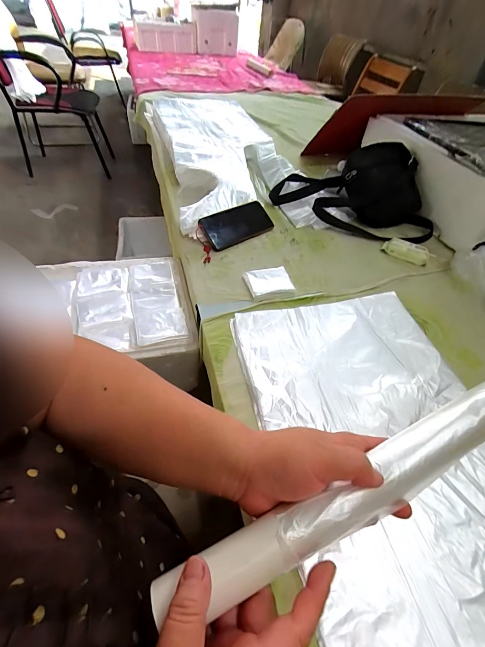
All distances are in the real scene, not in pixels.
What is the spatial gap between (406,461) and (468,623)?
168 mm

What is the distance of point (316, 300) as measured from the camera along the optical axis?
556mm

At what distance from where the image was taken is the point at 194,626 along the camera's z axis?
187 mm

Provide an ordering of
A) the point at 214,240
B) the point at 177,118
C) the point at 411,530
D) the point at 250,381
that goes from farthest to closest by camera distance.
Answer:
the point at 177,118 → the point at 214,240 → the point at 250,381 → the point at 411,530

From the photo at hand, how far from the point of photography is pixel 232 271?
60.1 cm

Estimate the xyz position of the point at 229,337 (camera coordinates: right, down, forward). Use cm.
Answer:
(-2.1, 2.3, 49.3)

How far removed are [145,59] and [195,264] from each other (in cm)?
188.9

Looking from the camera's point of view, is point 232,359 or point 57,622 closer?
point 57,622

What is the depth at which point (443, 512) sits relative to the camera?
13.35 inches

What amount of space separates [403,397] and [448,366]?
0.346ft

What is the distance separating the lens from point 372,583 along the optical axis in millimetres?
295

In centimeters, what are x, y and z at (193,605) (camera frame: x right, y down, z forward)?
(-3.1, 17.7, 19.4)

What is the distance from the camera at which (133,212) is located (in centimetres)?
184.4

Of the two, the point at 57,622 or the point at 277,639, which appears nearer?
the point at 57,622

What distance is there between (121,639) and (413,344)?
490mm

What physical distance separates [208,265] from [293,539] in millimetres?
485

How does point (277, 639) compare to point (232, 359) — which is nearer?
point (277, 639)

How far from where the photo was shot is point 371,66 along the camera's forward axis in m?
1.801

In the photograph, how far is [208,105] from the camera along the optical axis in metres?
1.183

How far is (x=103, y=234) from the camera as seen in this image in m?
1.666

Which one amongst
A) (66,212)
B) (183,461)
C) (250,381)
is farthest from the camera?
(66,212)

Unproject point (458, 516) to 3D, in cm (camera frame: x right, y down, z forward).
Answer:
(23.6, 21.2, 33.8)

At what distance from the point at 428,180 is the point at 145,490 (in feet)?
2.710
